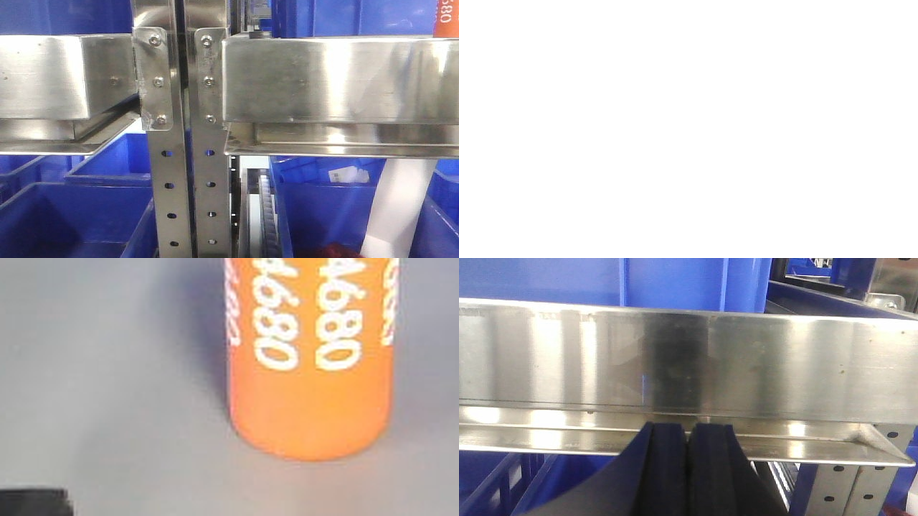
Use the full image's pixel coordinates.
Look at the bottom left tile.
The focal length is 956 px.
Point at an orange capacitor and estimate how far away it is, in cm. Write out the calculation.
Position in the image: (312, 291)
Endpoints: (225, 291), (397, 291)
Size in pixels = 397 − 225 = 172 px
Physical size ≈ 4.5 cm
Depth = focal length × physical size ÷ size in pixels = 956 × 4.5 ÷ 172 = 25.0 cm
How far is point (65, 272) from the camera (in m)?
0.353
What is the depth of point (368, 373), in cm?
25.6
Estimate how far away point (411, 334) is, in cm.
31.8
